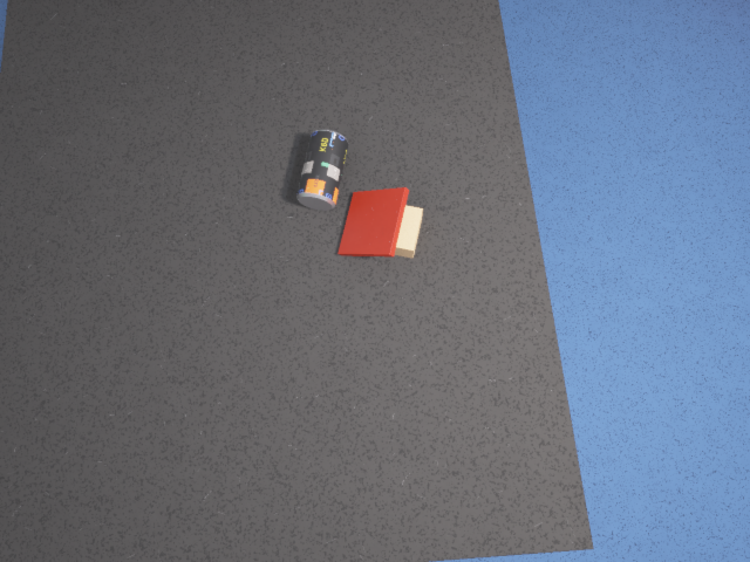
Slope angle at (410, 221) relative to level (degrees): 0
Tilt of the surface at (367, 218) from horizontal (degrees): 34
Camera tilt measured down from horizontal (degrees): 76
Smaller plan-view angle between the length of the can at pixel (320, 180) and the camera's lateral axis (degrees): 79
